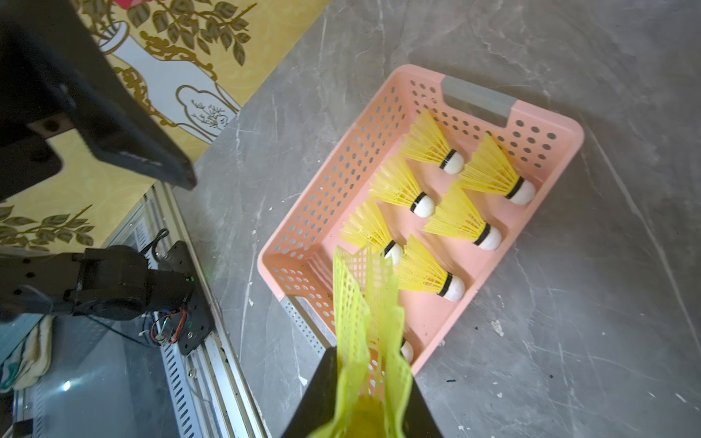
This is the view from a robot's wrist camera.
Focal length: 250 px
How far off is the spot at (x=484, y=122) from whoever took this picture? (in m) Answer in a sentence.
The z-distance from the camera to the spot at (x=484, y=122) is 0.27 m.
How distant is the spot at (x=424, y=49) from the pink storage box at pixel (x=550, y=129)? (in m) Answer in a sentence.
The pink storage box at pixel (x=550, y=129) and the spot at (x=424, y=49) sit about 0.27 m from each other.
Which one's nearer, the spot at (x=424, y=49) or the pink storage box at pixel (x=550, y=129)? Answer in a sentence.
Checking the spot at (x=424, y=49) against the pink storage box at pixel (x=550, y=129), the one with less depth is the pink storage box at pixel (x=550, y=129).
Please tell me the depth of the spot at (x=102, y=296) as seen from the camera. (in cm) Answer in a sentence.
The z-distance from the camera to the spot at (x=102, y=296) is 32 cm.
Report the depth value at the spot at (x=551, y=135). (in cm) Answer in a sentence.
The spot at (x=551, y=135) appears at a camera distance of 22 cm.
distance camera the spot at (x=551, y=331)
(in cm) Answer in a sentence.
Seen from the camera, the spot at (x=551, y=331) lies at a depth of 24 cm.
